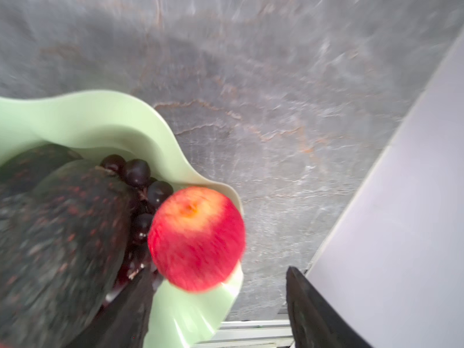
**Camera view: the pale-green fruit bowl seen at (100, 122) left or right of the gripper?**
Left.

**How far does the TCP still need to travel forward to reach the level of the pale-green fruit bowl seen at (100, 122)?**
0.028 m.

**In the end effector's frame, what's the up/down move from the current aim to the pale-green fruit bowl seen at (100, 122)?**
Up by 0.065 m.

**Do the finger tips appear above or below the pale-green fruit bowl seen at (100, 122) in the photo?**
Below.

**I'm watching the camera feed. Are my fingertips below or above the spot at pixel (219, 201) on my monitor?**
Below.

